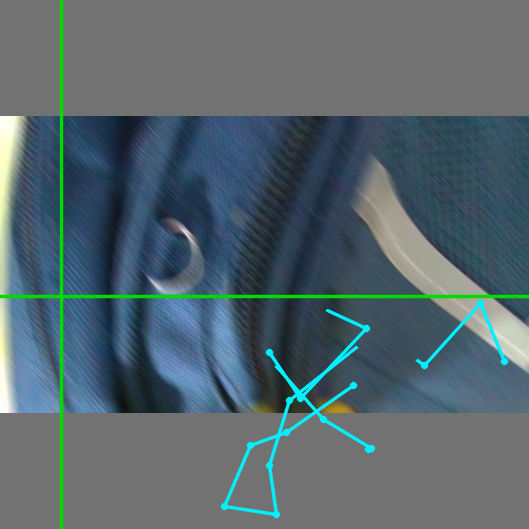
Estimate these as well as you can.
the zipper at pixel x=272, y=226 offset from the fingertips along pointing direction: 0.8 cm
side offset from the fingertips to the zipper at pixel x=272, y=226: 0.6 cm to the left
